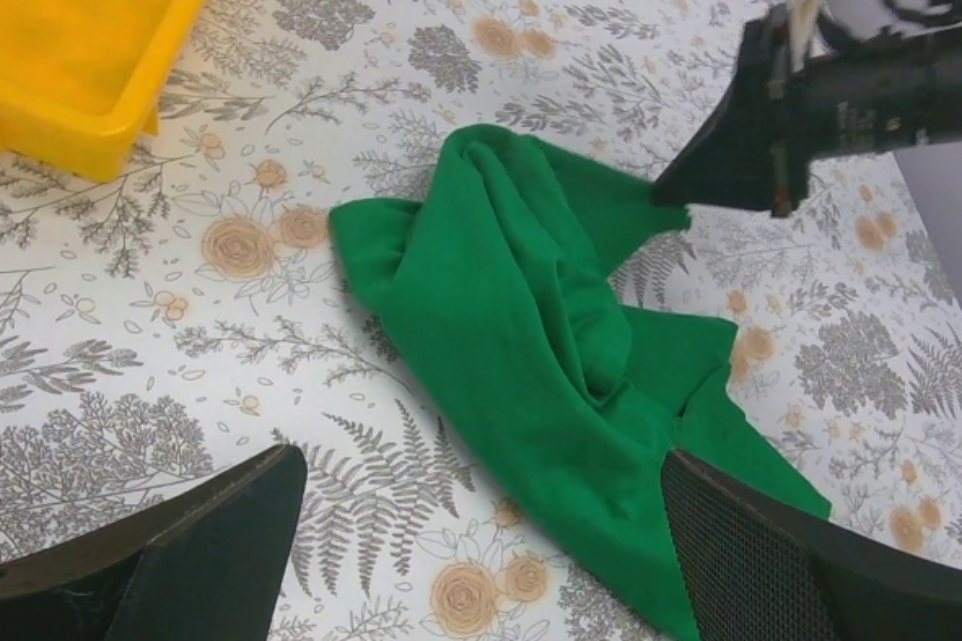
Of the green t-shirt at (570,388) and the yellow tray at (70,62), the one the claw is nearest to is the green t-shirt.
